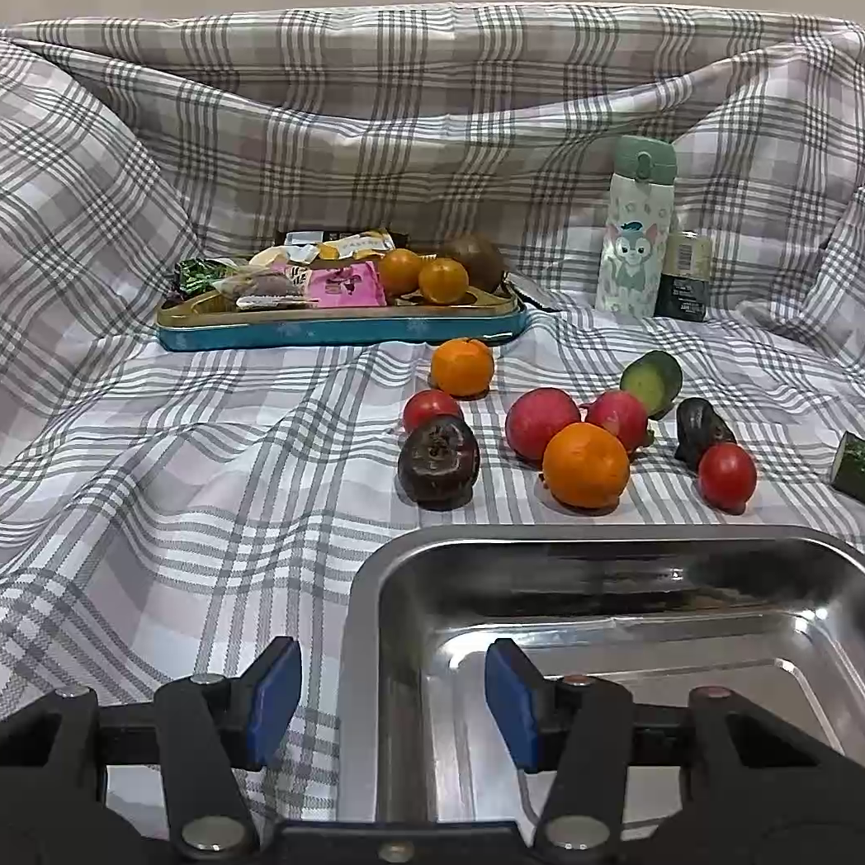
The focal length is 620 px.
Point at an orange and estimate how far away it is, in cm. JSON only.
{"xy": [587, 466], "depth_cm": 27.8}
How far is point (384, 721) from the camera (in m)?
0.181
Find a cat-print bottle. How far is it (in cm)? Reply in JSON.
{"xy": [641, 191], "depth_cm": 48.4}
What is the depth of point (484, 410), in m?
0.374
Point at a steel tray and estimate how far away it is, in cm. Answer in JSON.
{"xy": [774, 616], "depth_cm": 25.0}
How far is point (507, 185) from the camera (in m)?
0.569
